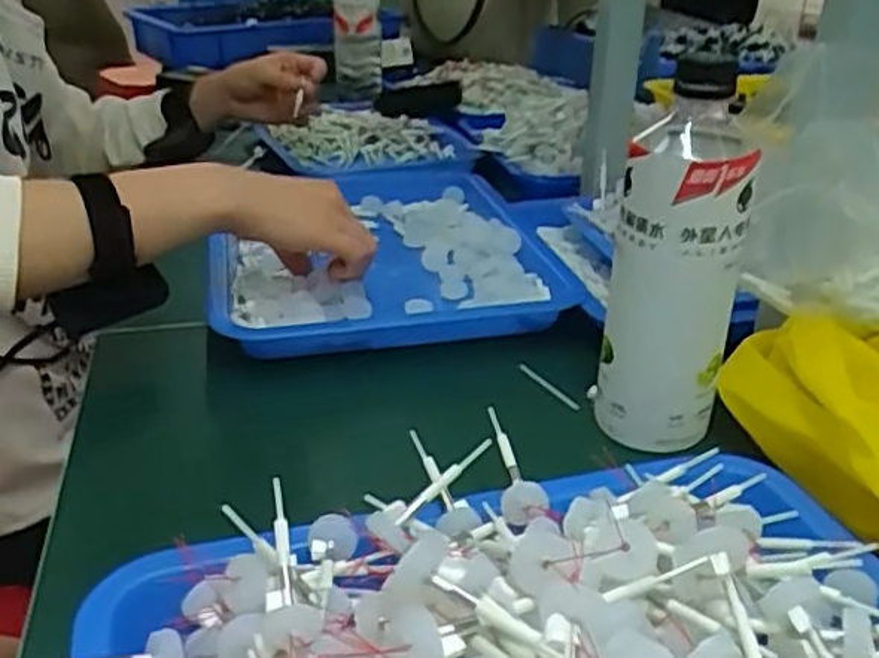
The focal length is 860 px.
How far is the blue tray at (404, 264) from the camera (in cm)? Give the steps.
Edge pixels: (207, 313), (574, 280)
True span ≈ 31.1 cm
Span in pixels = √((574 − 207)² + (313 − 280)²) = 368 px
Depth = focal length × true span / span in pixels = 860 × 31.1 / 368 = 72.7 cm
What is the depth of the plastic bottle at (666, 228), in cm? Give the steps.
Edge pixels: (713, 53), (642, 451)
True span ≈ 22.1 cm
Span in pixels = √((713 − 642)² + (451 − 53)²) = 404 px
Depth = focal length × true span / span in pixels = 860 × 22.1 / 404 = 47.0 cm
